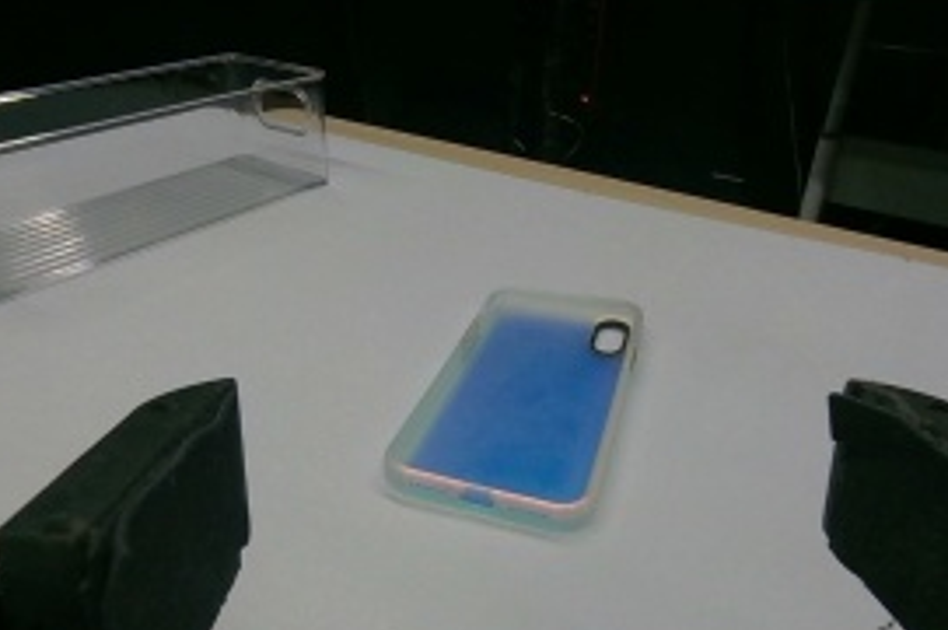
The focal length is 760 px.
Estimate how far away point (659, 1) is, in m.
1.758
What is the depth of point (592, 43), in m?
1.889
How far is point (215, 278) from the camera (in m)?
0.400
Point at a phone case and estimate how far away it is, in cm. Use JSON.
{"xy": [501, 449], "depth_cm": 28.0}
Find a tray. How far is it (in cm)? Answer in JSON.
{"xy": [26, 183], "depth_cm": 36.8}
